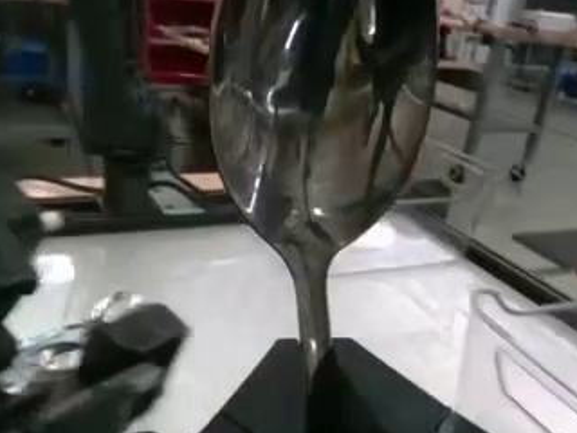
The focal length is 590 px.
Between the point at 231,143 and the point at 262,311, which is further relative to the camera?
the point at 262,311

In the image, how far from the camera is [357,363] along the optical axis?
9.2 centimetres

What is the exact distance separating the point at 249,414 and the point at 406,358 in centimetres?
43.3

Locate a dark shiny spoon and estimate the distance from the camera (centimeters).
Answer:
[320,58], 10.4 centimeters

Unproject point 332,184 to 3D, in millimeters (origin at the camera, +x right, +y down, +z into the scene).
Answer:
(8, -6, 108)

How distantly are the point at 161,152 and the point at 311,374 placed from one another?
0.570 meters

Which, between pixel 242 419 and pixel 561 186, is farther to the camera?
pixel 561 186

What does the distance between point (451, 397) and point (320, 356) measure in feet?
1.247

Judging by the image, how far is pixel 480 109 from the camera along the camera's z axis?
373.3cm

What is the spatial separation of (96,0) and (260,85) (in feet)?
1.363

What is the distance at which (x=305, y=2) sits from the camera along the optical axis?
0.336 ft

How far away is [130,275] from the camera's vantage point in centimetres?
54.8

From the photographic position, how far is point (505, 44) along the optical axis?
140.92 inches

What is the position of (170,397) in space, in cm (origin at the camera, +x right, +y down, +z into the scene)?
(-8.3, 12.7, 39.6)

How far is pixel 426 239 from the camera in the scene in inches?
28.57

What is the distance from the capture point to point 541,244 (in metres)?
3.077

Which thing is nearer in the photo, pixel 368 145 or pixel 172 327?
pixel 368 145

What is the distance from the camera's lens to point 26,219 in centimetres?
15.7
